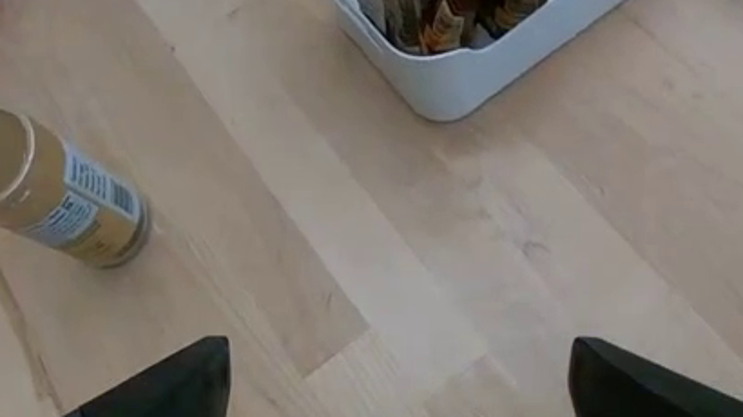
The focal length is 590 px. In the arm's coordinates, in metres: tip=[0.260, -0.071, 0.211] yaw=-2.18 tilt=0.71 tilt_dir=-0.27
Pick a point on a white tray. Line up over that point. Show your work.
White tray: pixel (448, 82)
Where the gripper would land: (480, 414)
Offset right in the picture: about -0.002 m
Offset up in the picture: about 0.169 m
Picture right, in the arm's axes = (cos(yaw), sin(yaw)) = (cos(-2.18), sin(-2.18)) = (-0.572, -0.820)
Picture up, in the arm's axes = (-sin(yaw), cos(yaw)) = (0.820, -0.572)
Move = offset right * picture right + offset up * picture up = -0.002 * (-0.572, -0.820) + 0.169 * (0.820, -0.572) = (0.140, -0.095) m
Target = tip + move = (0.260, -0.071) + (0.140, -0.095) = (0.400, -0.166) m
Length of the move = sqrt(0.140^2 + (-0.095)^2) = 0.169 m
Lined up before the move (within 0.02 m)? 0.169 >= 0.02, so no
